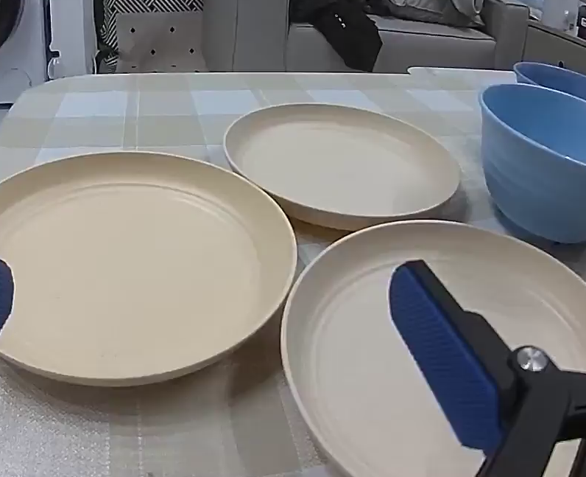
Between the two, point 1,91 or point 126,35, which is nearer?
point 1,91

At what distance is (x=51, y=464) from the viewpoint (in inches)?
7.00

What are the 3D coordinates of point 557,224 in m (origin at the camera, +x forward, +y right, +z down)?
(0.343, 0.230, 0.002)

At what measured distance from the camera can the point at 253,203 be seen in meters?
0.36

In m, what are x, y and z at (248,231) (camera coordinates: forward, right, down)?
(0.357, -0.035, -0.006)

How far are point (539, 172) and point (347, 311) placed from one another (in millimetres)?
190

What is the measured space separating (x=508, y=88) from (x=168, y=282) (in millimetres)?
388

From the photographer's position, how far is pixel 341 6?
1.81 meters

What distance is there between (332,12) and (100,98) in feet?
5.05

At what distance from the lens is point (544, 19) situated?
178.7 cm

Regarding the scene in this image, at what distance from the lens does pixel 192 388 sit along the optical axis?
0.773 ft

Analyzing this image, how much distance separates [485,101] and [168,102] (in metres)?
0.40

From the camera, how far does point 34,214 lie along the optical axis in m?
0.33

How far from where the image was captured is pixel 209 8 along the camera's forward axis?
7.416ft

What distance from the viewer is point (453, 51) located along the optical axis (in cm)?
209.7

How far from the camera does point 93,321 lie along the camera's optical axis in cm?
25.8

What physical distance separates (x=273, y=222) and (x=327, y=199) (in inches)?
3.59

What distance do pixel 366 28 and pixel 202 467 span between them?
1.98 m

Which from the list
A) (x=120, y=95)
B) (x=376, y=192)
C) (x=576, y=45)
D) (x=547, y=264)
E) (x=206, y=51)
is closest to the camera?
(x=547, y=264)

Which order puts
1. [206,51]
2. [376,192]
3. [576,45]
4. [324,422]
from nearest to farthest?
[324,422], [376,192], [576,45], [206,51]

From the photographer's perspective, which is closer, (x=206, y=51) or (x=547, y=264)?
(x=547, y=264)

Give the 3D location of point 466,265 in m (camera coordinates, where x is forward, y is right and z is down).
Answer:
(0.325, 0.131, 0.026)

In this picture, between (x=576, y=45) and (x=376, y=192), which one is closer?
(x=376, y=192)
